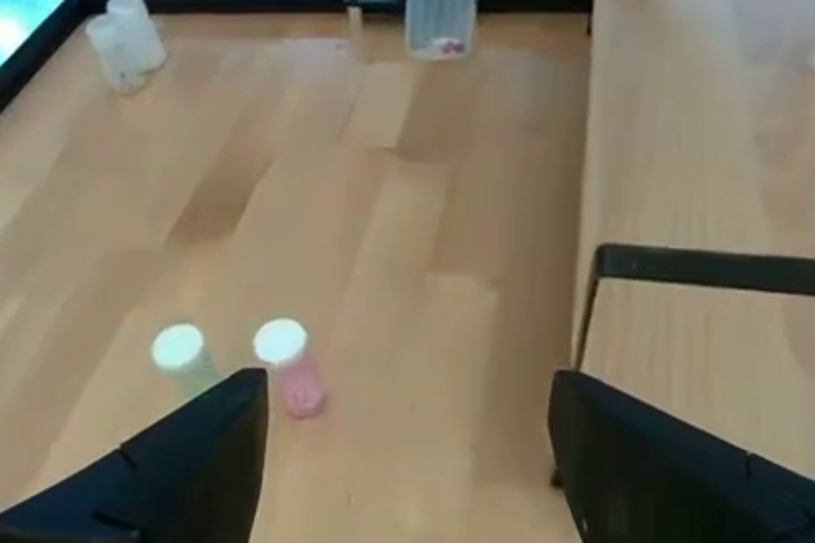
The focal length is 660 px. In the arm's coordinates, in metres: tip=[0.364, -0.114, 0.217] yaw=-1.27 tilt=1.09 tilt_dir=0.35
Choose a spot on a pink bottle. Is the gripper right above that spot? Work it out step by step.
Pink bottle: pixel (283, 336)
Where the gripper would land: below the image
Gap right in the image ≈ -0.060 m
Gap up in the image ≈ 0.145 m
Image right, in the arm's axes = (cos(yaw), sin(yaw)) = (cos(-1.27), sin(-1.27)) = (0.296, -0.955)
Image up, in the arm's axes = (-sin(yaw), cos(yaw)) = (0.955, 0.296)
Move = gap right × image right + gap up × image up = -0.060 × (0.296, -0.955) + 0.145 × (0.955, 0.296) = (0.121, 0.100) m
Goal = tip + move = (0.364, -0.114) + (0.121, 0.100) = (0.485, -0.014) m
Distance to move = √(0.121² + 0.100²) = 0.157 m
Lined up (within 0.02 m)? 0.157 ≥ 0.02, so no
